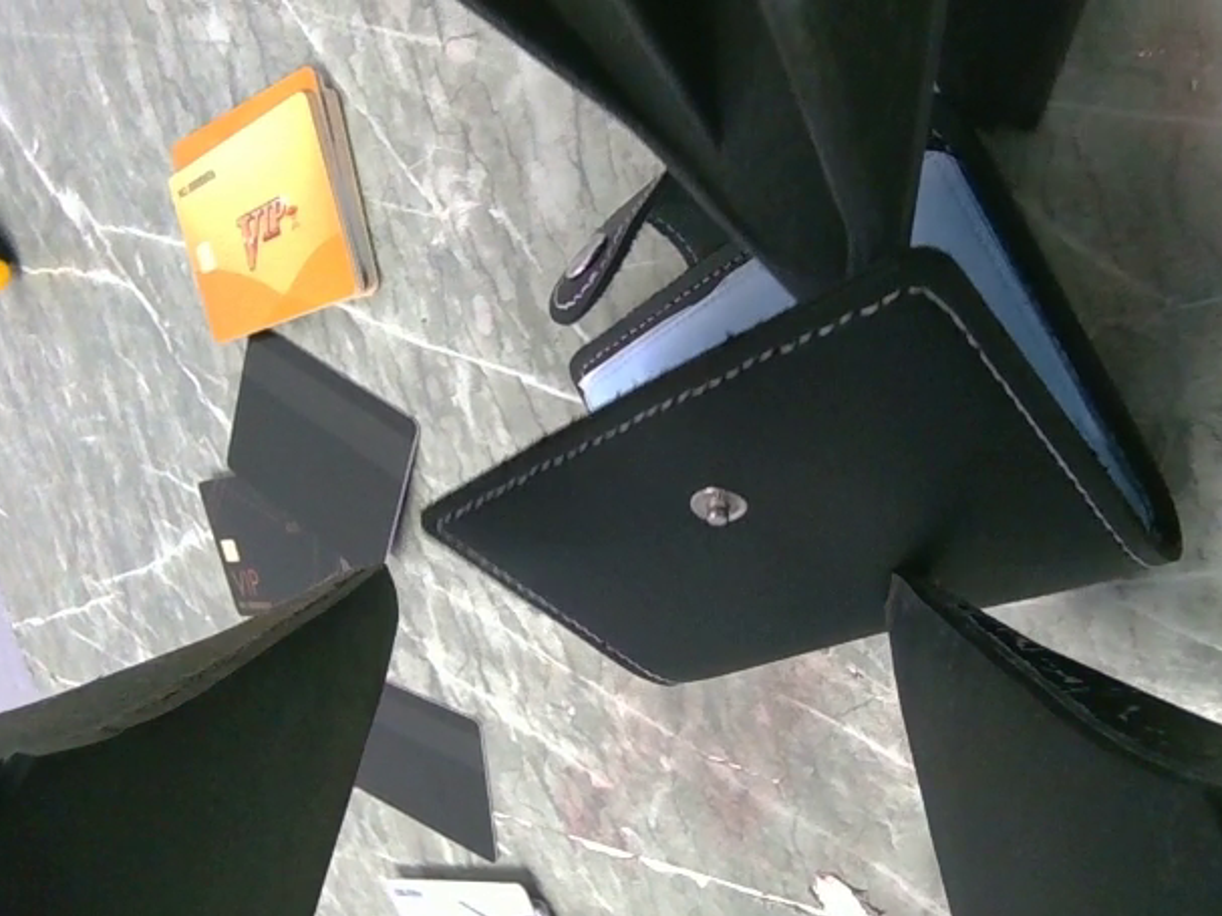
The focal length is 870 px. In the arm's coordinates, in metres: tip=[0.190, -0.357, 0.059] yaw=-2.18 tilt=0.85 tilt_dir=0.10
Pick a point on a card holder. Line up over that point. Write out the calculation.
Card holder: at (862, 433)
Where the gripper would land: (638, 590)
Gap right in the image ≈ 0.040 m
Gap up in the image ≈ 0.034 m
Image right, in the arm's axes = (cos(yaw), sin(yaw)) = (cos(-2.18), sin(-2.18)) = (-0.572, -0.820)
Image up, in the arm's axes = (-sin(yaw), cos(yaw)) = (0.820, -0.572)
Move = gap right × image right + gap up × image up = 0.040 × (-0.572, -0.820) + 0.034 × (0.820, -0.572) = (0.005, -0.052) m
Target = tip + move = (0.190, -0.357) + (0.005, -0.052) = (0.195, -0.409) m
Length of the move = √(0.005² + (-0.052)²) = 0.052 m
Lined up already (within 0.02 m)? 0.052 ≥ 0.02, so no
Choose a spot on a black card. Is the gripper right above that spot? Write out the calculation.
Black card: at (323, 441)
Where the gripper would land: (638, 590)
Gap right in the image ≈ -0.159 m
Gap up in the image ≈ -0.004 m
Image right, in the arm's axes = (cos(yaw), sin(yaw)) = (cos(-2.18), sin(-2.18)) = (-0.572, -0.820)
Image up, in the arm's axes = (-sin(yaw), cos(yaw)) = (0.820, -0.572)
Move = gap right × image right + gap up × image up = -0.159 × (-0.572, -0.820) + (-0.004) × (0.820, -0.572) = (0.088, 0.133) m
Target = tip + move = (0.190, -0.357) + (0.088, 0.133) = (0.278, -0.224) m
Length of the move = √(0.088² + 0.133²) = 0.159 m
Lined up (within 0.02 m)? 0.159 ≥ 0.02, so no
